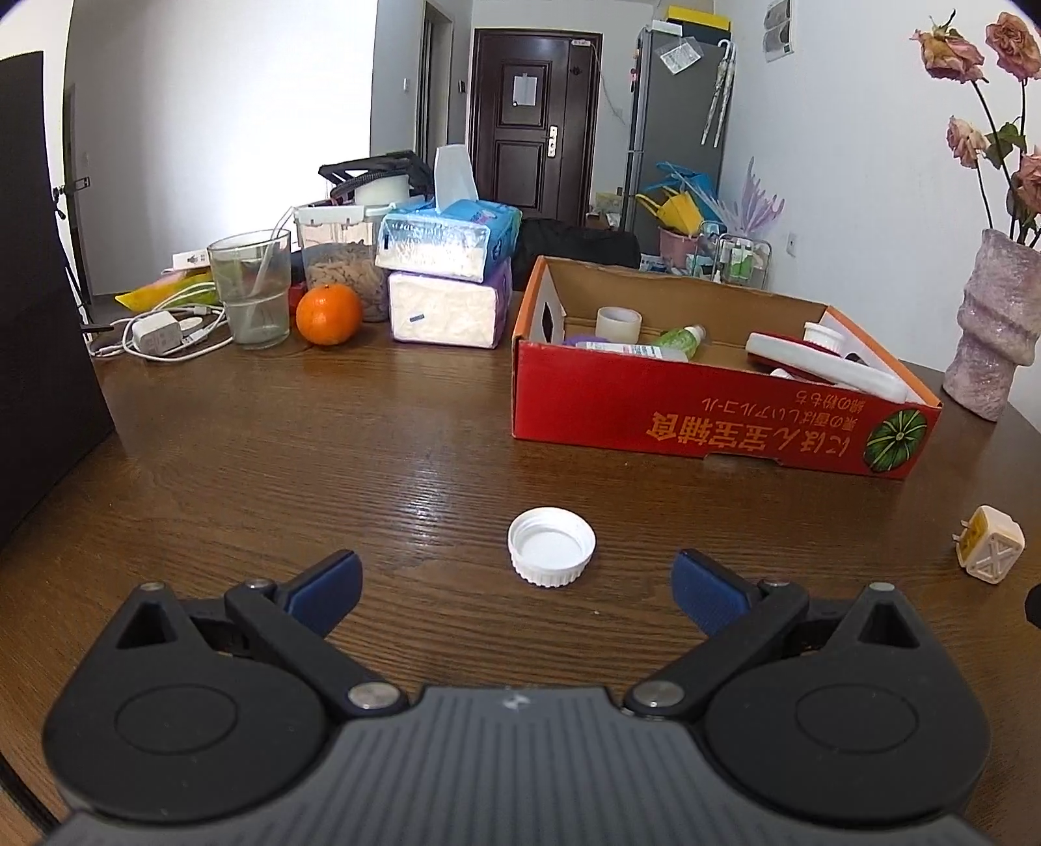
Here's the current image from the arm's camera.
width of the white cap at x=552, y=545 more than 2 cm? Answer in JSON.

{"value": true}

Moving the red box at x=708, y=409 toward the white cap at x=552, y=545: up or down, as seen in the picture? Answer in JSON.

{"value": "down"}

